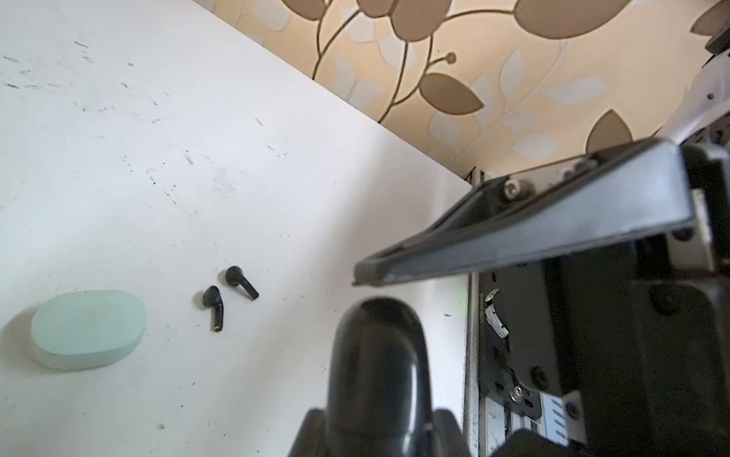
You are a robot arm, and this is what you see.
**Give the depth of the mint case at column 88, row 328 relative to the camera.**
259 millimeters

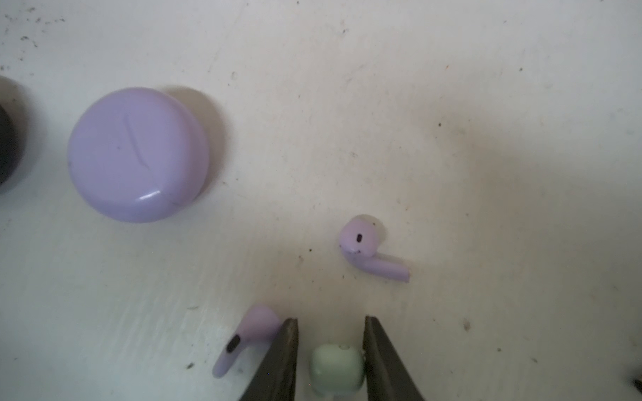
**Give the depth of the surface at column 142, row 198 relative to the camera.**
87 millimeters

